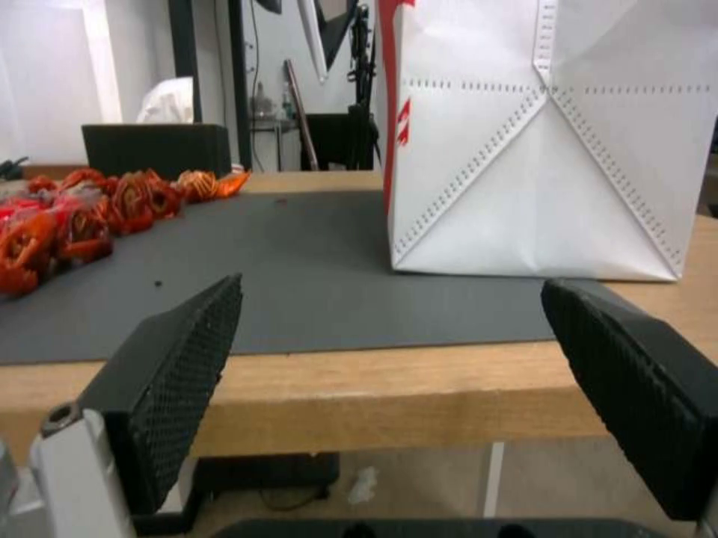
Find the depth of the dark box at pixel (156, 148). Use cm. Leave out the unit. 66.7
Which of the two, pixel (51, 257) or the shells at pixel (98, 205), is further from the camera? shells at pixel (98, 205)
Could you check which is nearer to the camera, the bag at pixel (538, 150) or pixel (137, 361)? pixel (137, 361)
Can you tell if pixel (364, 209) is more than 20 centimetres away from the camera? (Y/N) Y.
